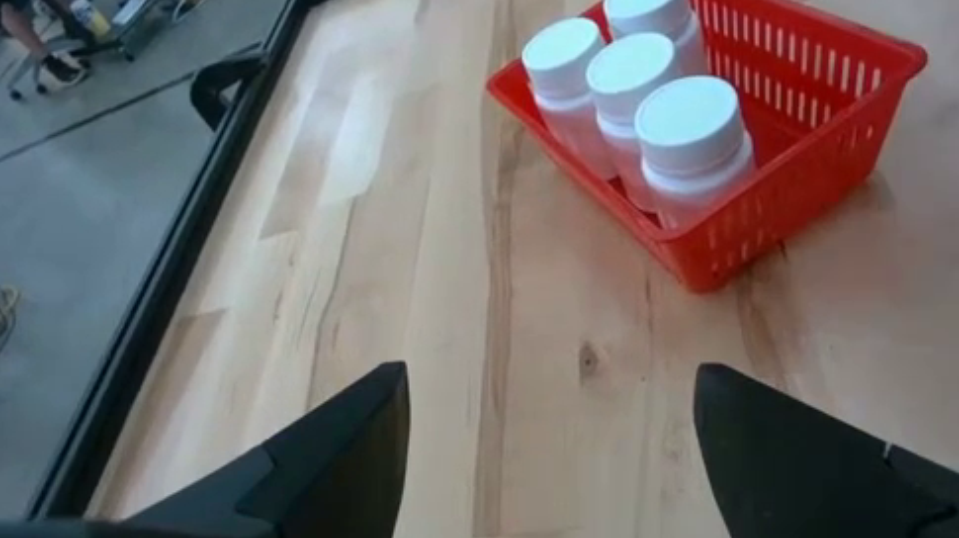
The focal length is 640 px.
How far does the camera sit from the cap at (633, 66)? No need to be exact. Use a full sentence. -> The distance between the camera and the cap at (633, 66) comes out to 10 in.
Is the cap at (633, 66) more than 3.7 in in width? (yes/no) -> no
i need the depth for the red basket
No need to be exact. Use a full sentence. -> Measured from the camera, the red basket is 10 in away.
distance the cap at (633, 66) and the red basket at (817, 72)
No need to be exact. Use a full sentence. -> The direct distance between the cap at (633, 66) and the red basket at (817, 72) works out to 3 in.
